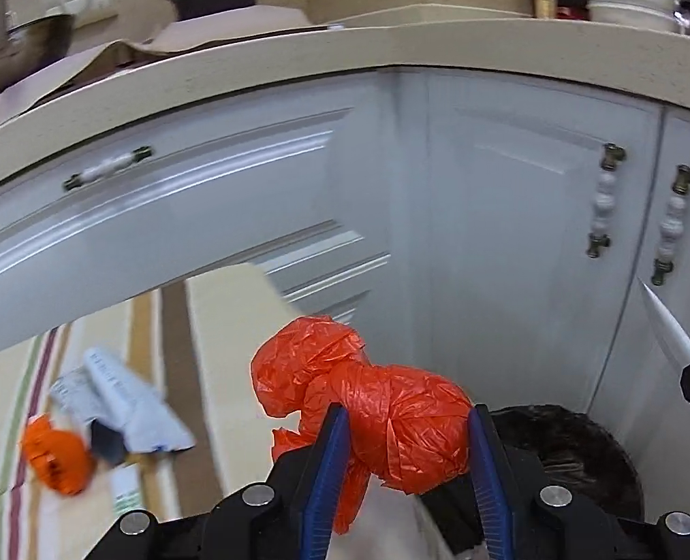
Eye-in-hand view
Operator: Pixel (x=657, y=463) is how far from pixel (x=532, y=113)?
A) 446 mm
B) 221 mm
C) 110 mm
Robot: A) 446 mm
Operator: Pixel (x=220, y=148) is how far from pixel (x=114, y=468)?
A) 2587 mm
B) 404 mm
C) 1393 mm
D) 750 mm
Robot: B) 404 mm
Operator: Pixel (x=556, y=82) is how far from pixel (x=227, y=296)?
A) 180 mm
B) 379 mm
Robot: B) 379 mm
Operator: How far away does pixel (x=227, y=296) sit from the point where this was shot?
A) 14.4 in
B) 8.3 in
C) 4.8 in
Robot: A) 14.4 in
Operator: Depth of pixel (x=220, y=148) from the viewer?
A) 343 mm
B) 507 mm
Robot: B) 507 mm
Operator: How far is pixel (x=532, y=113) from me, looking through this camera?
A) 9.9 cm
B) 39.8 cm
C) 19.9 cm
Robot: B) 39.8 cm
